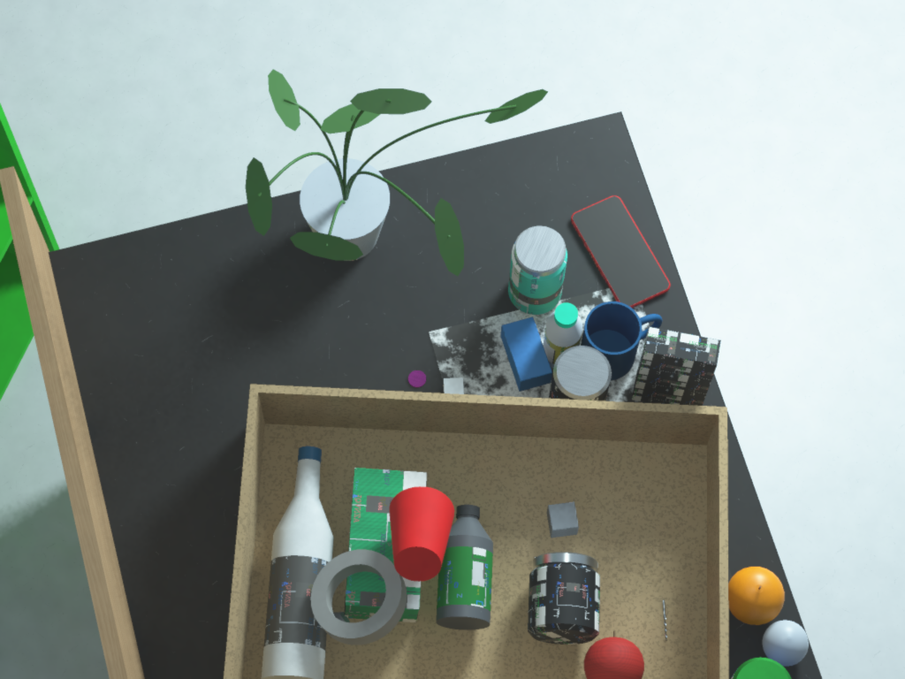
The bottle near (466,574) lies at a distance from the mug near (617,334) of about 0.41 m.
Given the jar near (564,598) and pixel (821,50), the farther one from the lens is pixel (821,50).
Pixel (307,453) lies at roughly 2.54 m from the camera.
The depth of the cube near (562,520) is 2.53 m.
